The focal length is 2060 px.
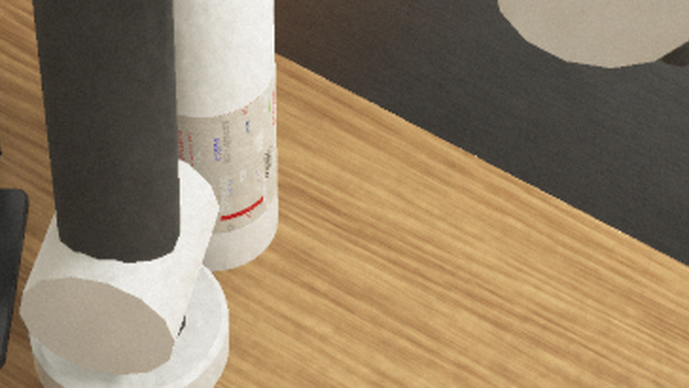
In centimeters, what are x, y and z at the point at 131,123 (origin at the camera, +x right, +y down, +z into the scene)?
(-11.4, -3.7, 109.8)

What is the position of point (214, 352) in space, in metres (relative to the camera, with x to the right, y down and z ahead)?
(-0.081, 0.099, 1.280)

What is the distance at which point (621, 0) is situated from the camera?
925 millimetres

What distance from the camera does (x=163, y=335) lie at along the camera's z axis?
1.207 metres

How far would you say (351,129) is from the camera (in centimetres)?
143.9

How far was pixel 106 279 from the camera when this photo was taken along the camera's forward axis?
118.0 centimetres

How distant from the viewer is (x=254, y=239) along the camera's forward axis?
135.1cm

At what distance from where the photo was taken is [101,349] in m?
1.233

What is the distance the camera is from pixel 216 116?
124.0 cm

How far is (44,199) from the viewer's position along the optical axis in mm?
1396

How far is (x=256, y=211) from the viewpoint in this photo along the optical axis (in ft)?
4.365
